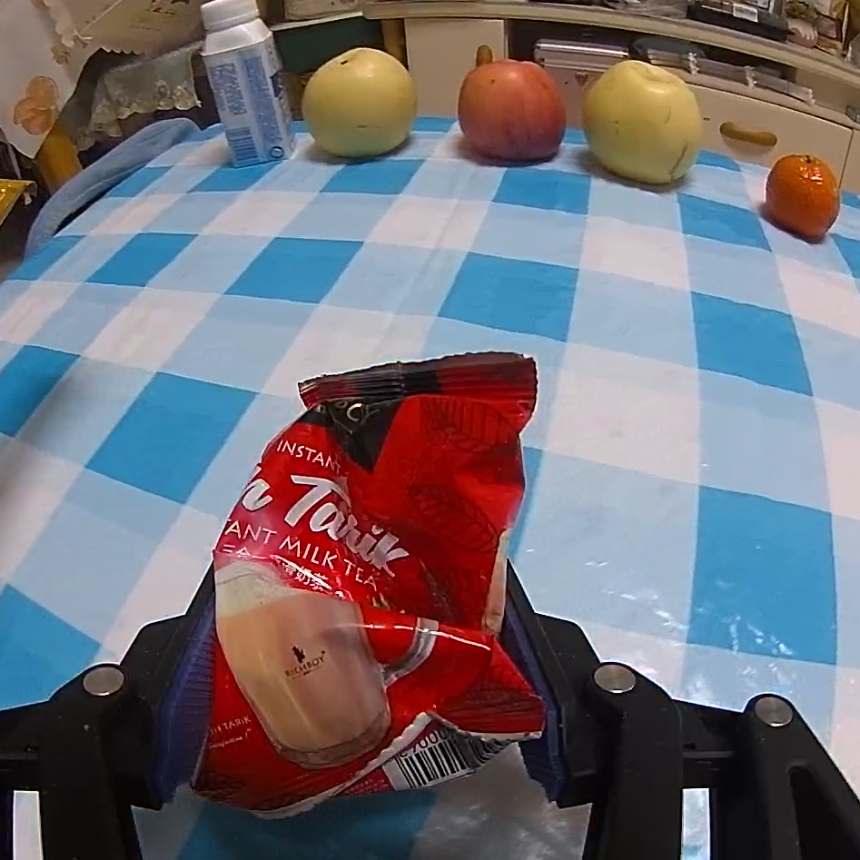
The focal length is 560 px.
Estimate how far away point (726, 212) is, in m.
0.271
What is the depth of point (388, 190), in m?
0.324
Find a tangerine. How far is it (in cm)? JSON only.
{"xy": [805, 201], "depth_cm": 23.2}
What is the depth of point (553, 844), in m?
0.104
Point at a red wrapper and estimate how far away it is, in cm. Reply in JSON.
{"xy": [360, 668], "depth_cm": 8.8}
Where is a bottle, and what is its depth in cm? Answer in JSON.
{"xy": [239, 54], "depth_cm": 31.7}
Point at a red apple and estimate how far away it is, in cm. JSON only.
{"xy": [511, 111], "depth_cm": 29.6}
